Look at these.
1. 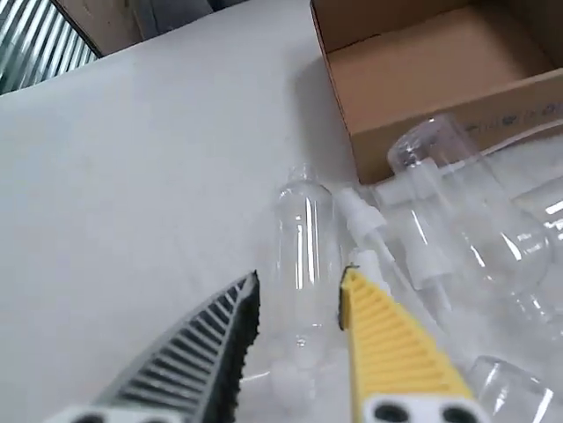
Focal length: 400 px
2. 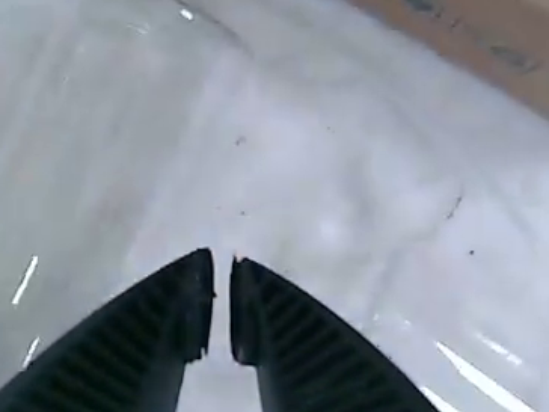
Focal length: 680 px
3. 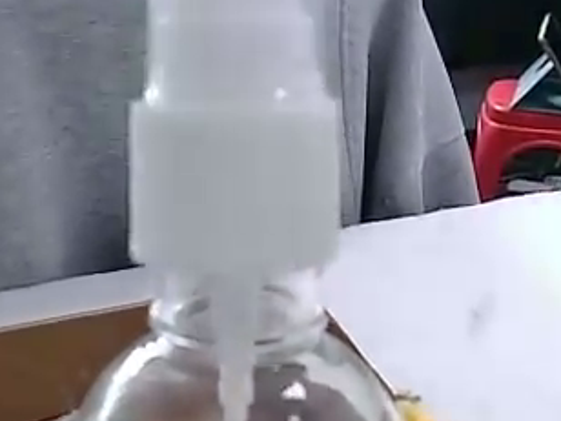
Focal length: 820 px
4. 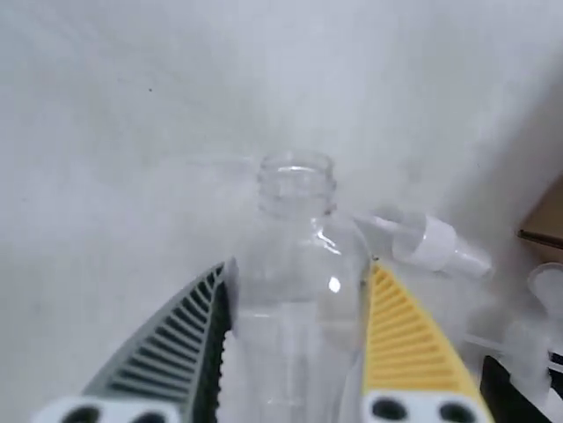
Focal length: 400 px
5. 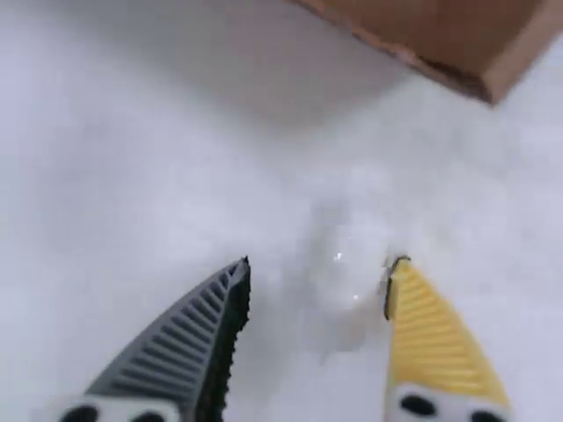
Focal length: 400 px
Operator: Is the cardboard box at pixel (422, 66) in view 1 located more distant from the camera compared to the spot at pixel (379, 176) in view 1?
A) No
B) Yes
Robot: B
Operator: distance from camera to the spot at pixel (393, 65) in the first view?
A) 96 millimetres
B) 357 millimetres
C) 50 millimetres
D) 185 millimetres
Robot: B
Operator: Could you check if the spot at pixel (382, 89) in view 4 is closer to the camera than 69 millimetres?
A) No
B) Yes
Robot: A
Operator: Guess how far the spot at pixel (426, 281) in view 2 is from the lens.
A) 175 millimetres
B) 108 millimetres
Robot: A
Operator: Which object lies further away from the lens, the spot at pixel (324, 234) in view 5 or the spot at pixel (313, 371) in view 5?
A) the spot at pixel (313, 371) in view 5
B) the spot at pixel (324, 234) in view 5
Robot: A
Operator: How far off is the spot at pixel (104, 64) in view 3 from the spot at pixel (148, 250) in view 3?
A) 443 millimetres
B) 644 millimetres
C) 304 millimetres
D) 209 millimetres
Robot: A
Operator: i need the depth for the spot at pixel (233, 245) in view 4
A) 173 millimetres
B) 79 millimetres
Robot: A
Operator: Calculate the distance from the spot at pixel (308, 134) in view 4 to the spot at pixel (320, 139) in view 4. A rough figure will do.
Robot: 6 millimetres
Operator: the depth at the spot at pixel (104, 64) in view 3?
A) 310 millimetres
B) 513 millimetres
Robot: B
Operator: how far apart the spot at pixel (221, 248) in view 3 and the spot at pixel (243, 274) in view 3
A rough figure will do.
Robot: 4 millimetres
